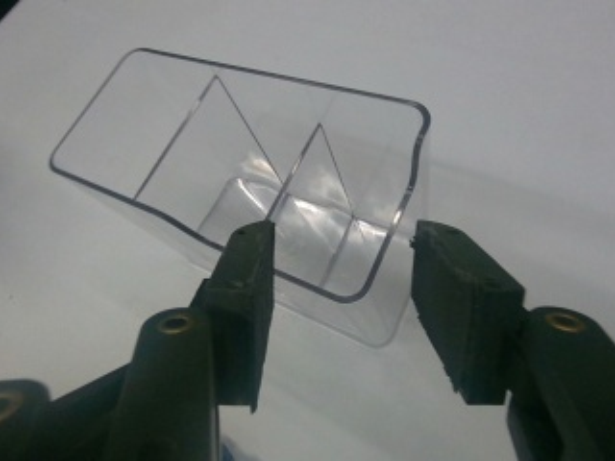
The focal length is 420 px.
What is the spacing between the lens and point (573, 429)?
5.1cm

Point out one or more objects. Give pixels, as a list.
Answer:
- organizer (285,164)

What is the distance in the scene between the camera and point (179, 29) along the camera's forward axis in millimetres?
343

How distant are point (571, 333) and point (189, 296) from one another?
201 mm

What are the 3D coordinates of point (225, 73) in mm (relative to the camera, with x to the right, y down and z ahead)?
(-32, -62, 165)

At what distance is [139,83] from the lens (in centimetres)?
17.5

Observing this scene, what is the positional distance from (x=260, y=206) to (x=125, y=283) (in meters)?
0.09

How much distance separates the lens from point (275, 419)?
19.4cm

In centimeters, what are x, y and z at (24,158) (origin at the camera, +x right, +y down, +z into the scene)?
(-22.3, -5.7, 32.6)

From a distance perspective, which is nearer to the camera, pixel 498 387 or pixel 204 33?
pixel 498 387

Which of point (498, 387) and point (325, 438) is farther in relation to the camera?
point (325, 438)

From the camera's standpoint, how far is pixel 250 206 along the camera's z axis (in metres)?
0.25

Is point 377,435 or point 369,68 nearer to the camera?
point 377,435

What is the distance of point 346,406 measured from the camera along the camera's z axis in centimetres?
18.8

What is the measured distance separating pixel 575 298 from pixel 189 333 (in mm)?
178

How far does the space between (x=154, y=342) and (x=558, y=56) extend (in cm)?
26.4

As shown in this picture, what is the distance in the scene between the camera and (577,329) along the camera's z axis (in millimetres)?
66

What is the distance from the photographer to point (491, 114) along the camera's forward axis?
0.23 metres
